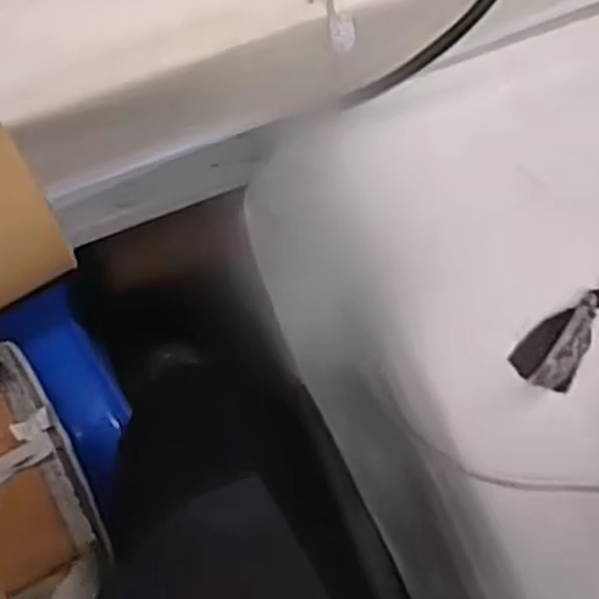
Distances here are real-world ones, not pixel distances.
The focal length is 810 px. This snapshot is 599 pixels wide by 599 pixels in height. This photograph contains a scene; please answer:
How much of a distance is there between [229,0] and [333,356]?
335 millimetres

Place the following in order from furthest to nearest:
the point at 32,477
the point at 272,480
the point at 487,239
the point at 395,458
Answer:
the point at 272,480
the point at 32,477
the point at 395,458
the point at 487,239

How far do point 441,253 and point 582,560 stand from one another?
21.0 cm

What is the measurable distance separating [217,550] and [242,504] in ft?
0.12

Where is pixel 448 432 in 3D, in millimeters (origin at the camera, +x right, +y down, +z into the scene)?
(92, 82, 531)

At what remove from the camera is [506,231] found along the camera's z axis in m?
0.59

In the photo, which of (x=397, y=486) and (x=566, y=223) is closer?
(x=566, y=223)

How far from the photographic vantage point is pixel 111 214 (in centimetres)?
64.2

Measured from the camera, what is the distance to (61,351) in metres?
0.80

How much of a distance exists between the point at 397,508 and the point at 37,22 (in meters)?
0.49

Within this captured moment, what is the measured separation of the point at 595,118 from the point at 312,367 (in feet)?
1.01

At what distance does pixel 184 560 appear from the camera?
23.91 inches

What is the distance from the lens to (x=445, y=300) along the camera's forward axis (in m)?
0.57

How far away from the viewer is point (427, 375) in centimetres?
54.2

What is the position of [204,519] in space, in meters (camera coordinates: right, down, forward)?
(-0.072, 0.164, 0.617)

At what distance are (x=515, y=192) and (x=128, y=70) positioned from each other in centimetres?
31.0

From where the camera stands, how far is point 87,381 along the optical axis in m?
0.82

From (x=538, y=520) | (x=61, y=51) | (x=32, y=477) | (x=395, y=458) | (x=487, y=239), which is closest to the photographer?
(x=61, y=51)

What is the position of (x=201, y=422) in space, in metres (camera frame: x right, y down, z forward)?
(-0.133, 0.165, 1.098)

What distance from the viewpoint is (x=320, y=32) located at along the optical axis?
455 millimetres

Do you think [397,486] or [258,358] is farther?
[258,358]

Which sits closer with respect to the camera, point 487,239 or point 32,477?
point 487,239

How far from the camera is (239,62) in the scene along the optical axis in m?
0.45
